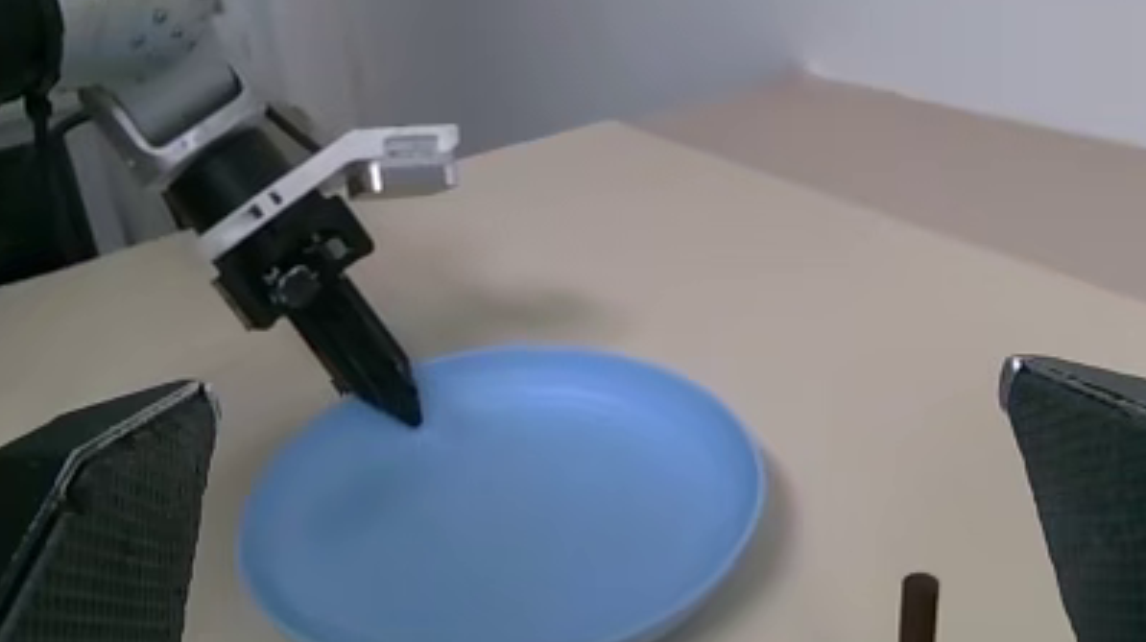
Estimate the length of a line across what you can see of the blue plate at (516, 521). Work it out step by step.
Physical span ~ 18.8 cm
Opposite edges: (243, 521), (755, 521)
Span in pixels = 755 - 243 = 512 px
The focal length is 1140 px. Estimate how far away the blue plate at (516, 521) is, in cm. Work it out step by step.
Depth = focal length * physical span / span in pixels = 1140 * 18.8 / 512 = 41.9 cm
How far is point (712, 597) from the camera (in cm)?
38.1
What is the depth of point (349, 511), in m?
0.447
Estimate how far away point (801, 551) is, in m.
0.397
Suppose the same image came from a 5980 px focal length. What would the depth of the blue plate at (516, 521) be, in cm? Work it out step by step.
Depth = focal length * physical span / span in pixels = 5980 * 18.8 / 512 = 219.6 cm
